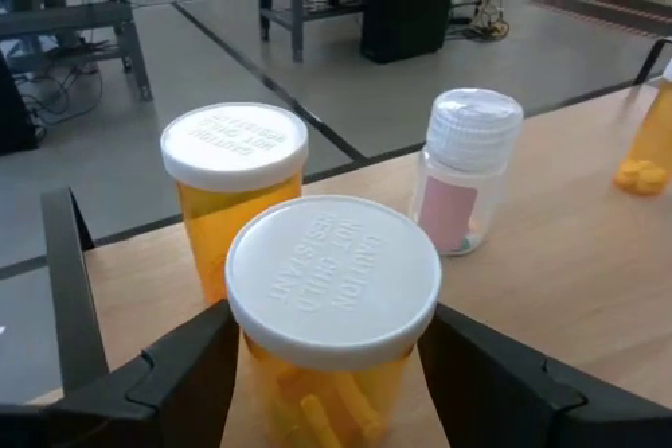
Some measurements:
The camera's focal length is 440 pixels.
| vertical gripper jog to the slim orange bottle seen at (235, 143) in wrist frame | 3.9 cm up |
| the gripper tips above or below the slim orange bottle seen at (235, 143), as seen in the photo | Below |
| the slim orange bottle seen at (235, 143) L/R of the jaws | Left |
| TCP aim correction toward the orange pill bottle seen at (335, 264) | 0.3 cm to the left; 2.2 cm up |
